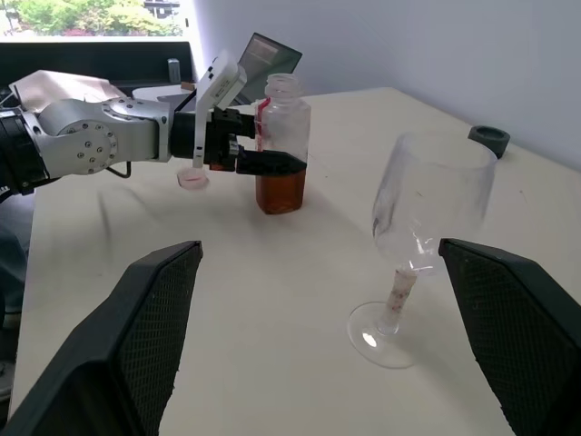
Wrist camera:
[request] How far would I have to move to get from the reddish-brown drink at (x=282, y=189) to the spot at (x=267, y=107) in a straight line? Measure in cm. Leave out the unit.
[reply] 9.3
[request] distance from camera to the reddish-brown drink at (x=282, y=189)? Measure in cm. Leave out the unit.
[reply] 40.7
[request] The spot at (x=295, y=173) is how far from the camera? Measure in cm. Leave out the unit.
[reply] 40.0
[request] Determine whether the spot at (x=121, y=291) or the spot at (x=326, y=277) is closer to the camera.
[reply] spot at (x=121, y=291)
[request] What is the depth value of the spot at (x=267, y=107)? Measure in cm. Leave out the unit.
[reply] 36.0
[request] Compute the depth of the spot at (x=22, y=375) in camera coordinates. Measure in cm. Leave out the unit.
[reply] 26.5
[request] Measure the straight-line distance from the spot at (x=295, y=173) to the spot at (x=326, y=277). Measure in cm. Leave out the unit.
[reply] 12.1
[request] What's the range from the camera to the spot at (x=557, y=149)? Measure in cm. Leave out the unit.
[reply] 57.7
